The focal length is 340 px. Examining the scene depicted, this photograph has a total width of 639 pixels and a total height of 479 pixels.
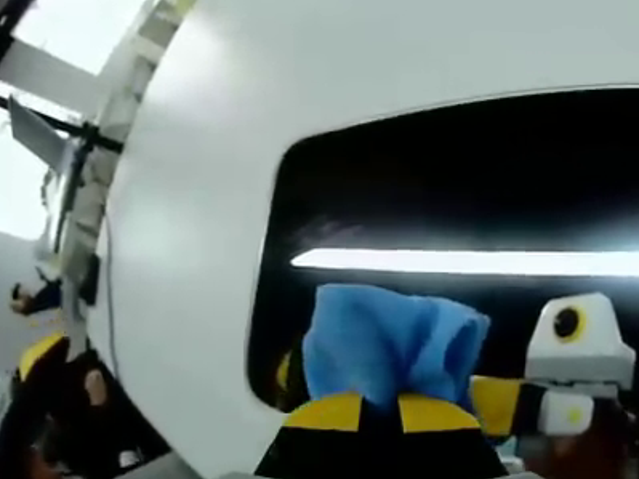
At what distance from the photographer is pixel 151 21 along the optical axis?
136.34 inches

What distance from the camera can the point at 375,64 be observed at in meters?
0.188

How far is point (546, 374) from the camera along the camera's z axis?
9.0 cm

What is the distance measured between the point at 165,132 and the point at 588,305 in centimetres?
49.8

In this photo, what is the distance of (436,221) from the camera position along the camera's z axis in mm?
134

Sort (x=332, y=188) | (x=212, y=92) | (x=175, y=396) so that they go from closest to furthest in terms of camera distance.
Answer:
1. (x=332, y=188)
2. (x=175, y=396)
3. (x=212, y=92)

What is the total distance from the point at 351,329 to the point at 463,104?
0.361 feet

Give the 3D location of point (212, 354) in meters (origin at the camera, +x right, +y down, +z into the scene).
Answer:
(-0.080, 0.083, 0.228)

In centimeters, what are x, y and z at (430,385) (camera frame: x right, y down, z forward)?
(3.5, 4.8, 9.8)

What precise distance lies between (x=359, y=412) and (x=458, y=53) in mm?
173

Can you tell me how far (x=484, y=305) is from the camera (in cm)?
11.3

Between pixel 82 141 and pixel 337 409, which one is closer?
pixel 337 409

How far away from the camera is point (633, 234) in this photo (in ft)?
0.258

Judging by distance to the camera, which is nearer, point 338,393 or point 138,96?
point 338,393

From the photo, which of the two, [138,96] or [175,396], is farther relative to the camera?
[138,96]

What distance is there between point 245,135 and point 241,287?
125 millimetres

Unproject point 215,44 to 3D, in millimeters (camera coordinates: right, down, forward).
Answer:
(-159, -278, 414)

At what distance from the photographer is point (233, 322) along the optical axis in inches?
8.60

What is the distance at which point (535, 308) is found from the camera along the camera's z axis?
0.099m

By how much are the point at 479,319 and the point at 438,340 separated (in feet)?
0.055

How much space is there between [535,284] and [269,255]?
144 millimetres

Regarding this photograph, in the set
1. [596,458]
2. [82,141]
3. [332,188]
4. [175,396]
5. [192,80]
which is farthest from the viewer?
[82,141]

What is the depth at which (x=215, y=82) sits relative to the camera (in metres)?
0.355
